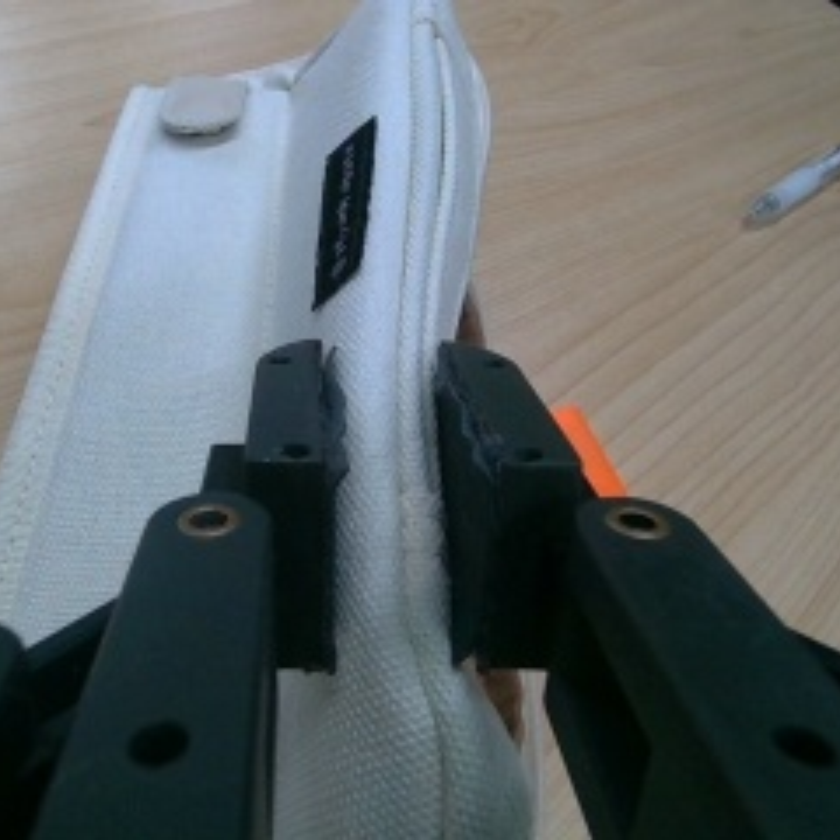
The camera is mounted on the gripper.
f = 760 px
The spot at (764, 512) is 0.0 centimetres above the tabletop.
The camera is 17.3 centimetres above the tabletop.
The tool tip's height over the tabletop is 8.4 centimetres.
